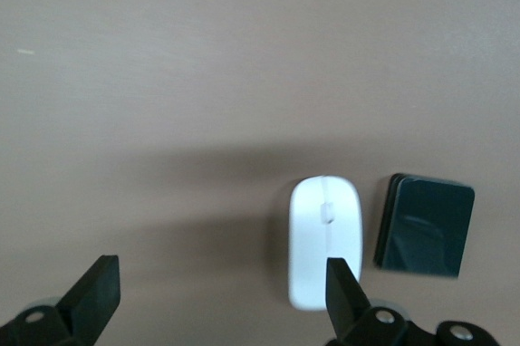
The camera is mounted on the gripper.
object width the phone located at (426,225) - 75mm
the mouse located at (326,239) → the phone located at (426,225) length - 89mm
